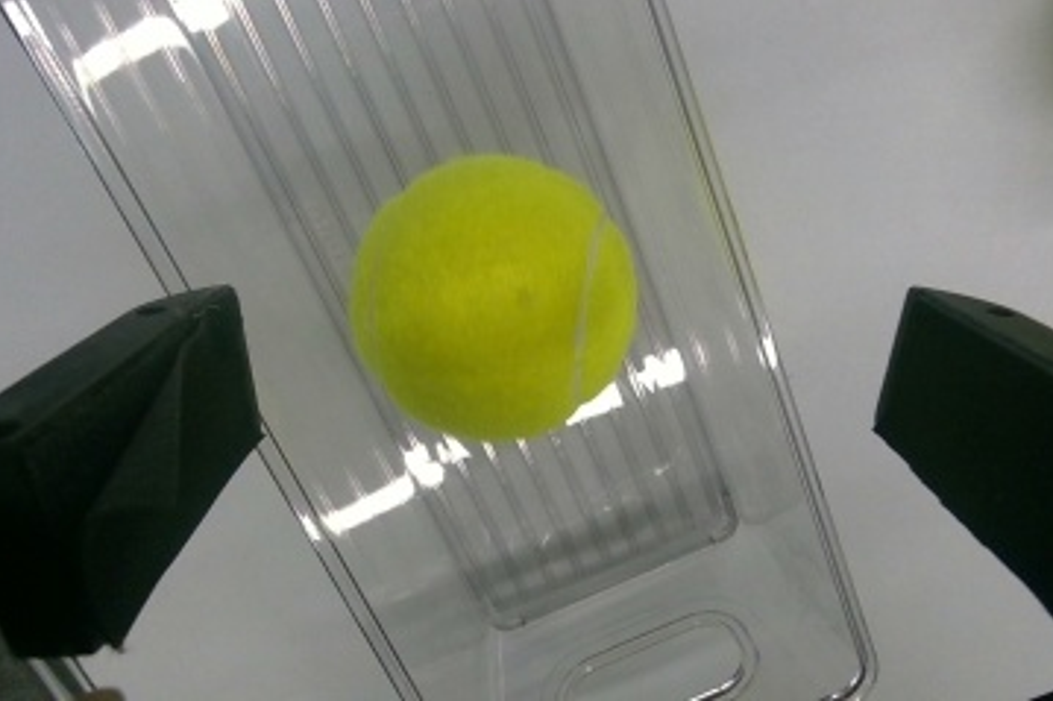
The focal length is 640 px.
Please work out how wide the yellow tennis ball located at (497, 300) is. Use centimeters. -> I'd put it at 6.0 cm.
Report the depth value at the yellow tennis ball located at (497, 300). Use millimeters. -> Maybe 123 mm.
